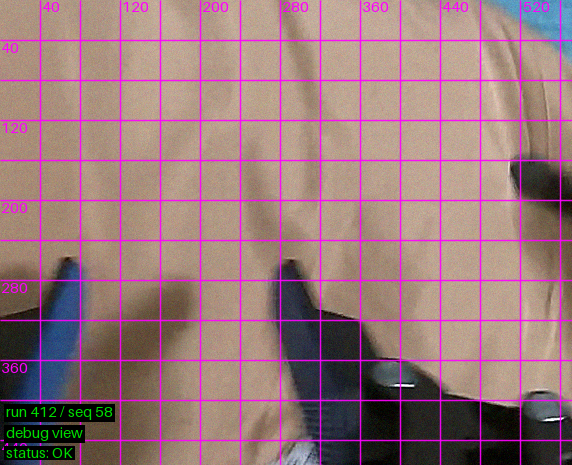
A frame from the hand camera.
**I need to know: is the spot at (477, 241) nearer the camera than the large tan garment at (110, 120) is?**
no

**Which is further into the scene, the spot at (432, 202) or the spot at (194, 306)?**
the spot at (432, 202)

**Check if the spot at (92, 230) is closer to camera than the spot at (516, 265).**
yes

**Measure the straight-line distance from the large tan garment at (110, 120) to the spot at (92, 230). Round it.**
around 4 centimetres

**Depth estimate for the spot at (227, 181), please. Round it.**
around 17 centimetres

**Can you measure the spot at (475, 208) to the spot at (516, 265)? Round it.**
around 4 centimetres

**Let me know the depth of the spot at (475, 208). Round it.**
around 22 centimetres

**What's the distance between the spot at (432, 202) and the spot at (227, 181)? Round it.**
around 9 centimetres

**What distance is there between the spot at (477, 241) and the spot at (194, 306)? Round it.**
around 13 centimetres

